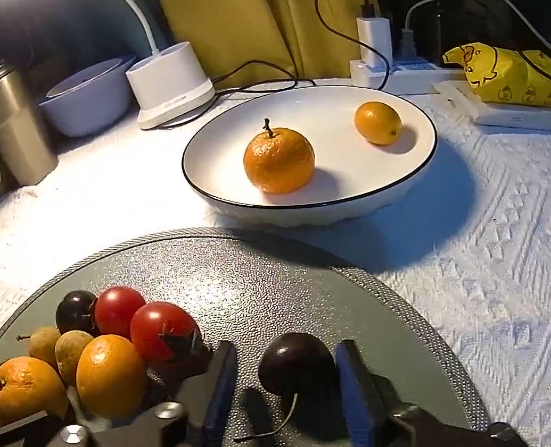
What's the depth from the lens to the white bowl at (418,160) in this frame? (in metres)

roughly 0.183m

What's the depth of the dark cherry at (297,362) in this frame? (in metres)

roughly 0.105m

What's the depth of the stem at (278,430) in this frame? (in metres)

roughly 0.106m

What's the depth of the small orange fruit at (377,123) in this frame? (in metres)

roughly 0.217m

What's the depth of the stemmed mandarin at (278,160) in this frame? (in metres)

roughly 0.188m

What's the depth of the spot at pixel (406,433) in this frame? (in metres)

roughly 0.062m

